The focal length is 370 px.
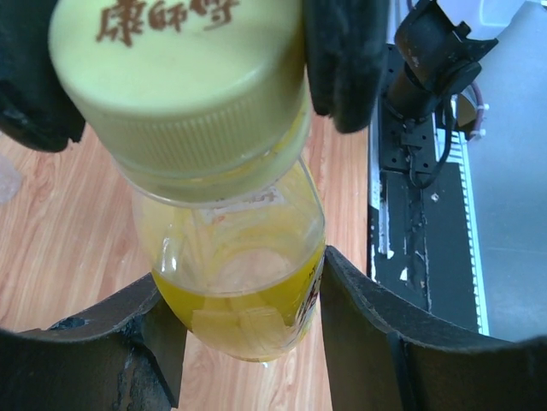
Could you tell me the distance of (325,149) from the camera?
0.457 meters

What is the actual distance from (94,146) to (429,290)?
407 millimetres

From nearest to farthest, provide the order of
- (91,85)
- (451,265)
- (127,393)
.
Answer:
(91,85) → (127,393) → (451,265)

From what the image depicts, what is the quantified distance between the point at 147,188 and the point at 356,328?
6.2cm

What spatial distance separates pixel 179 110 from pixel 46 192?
0.414 m

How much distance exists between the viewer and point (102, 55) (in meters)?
0.045

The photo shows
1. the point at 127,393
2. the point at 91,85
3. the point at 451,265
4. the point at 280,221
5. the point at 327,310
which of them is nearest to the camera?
the point at 91,85

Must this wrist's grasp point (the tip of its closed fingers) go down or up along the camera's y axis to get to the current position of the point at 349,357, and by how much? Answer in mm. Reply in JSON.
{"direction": "down", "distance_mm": 22}

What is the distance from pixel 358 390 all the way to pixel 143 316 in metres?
0.055

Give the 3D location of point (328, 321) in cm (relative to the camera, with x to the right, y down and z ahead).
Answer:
(1.8, 3.9, 12.5)

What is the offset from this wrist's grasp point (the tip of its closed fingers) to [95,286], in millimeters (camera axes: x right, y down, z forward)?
(-171, 62, 211)

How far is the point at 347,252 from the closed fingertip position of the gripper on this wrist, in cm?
27.9

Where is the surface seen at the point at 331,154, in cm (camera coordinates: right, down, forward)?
(7.0, -6.2, 45.5)

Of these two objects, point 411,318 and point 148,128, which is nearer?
point 148,128

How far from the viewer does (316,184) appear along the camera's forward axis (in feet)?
1.433

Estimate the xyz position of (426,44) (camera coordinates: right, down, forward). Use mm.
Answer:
(153, -162, 374)

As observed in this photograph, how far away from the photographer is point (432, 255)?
421mm

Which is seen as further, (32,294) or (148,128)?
(32,294)

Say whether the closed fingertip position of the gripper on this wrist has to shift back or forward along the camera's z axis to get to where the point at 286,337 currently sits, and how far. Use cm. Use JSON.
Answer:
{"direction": "back", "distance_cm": 2.1}

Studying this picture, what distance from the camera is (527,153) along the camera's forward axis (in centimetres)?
49.5

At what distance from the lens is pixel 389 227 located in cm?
43.0

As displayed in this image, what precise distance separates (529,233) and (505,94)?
207 mm

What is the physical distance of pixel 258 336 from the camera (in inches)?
4.53

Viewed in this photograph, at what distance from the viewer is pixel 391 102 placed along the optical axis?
1.557 ft

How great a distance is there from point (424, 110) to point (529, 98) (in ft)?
0.635

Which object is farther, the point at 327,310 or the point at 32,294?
the point at 32,294

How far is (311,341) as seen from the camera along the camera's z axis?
0.371 m
